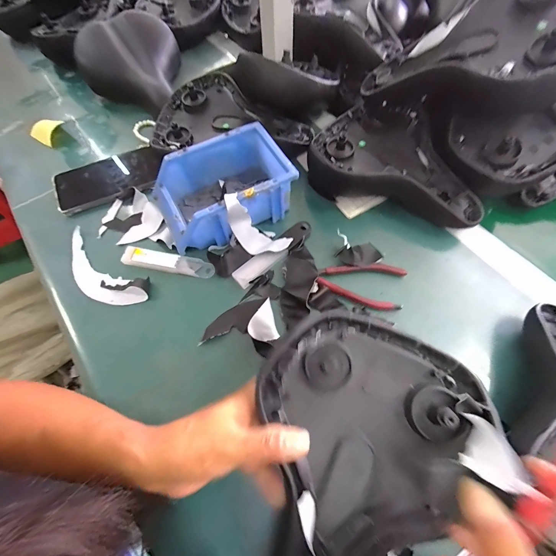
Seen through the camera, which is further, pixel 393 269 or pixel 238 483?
pixel 393 269

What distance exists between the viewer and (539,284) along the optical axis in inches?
14.28

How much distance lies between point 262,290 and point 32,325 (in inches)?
29.78

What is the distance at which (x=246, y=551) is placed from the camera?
28.3 cm

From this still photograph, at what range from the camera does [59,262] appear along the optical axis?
1.345 ft

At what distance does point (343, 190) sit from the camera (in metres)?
0.421

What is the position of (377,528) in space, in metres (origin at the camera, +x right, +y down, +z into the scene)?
(0.071, 0.178, 0.202)

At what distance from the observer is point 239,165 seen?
441 millimetres

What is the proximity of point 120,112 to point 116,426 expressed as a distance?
598mm

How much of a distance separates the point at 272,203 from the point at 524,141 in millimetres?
338

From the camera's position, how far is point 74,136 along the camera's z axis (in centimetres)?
53.5

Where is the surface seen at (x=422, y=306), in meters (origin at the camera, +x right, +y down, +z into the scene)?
(0.191, 0.037, 0.375)

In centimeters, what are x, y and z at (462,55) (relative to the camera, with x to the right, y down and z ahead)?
(22.5, -27.1, 34.5)

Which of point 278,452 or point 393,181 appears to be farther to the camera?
point 393,181

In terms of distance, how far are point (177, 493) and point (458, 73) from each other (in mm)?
522

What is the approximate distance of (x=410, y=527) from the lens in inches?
7.72

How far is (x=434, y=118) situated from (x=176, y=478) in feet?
1.649

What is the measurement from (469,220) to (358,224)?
0.461ft

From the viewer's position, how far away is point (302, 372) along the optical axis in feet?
0.790

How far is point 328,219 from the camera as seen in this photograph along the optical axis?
1.384ft

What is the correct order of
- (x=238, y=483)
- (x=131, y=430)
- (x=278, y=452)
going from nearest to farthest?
1. (x=278, y=452)
2. (x=131, y=430)
3. (x=238, y=483)

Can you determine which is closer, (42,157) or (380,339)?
(380,339)

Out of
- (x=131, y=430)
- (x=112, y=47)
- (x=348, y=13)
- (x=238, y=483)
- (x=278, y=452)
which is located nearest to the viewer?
(x=278, y=452)
